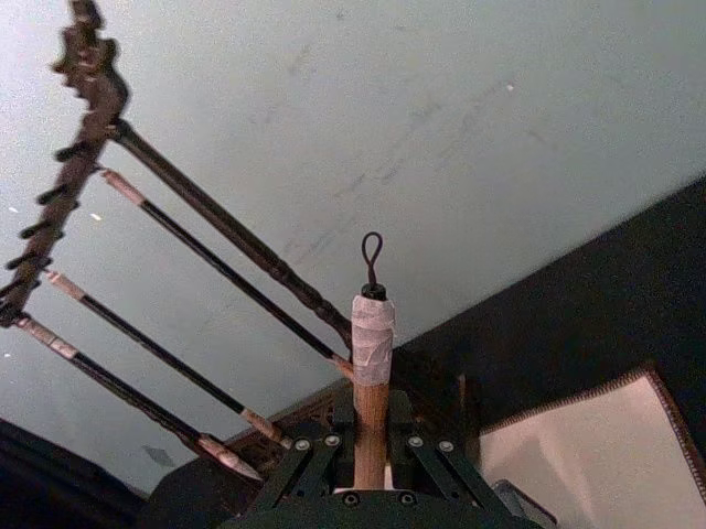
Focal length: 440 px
Input: Is the surface at x=141, y=147 farther from the camera than the surface at x=526, y=471? Yes or no?
Output: no
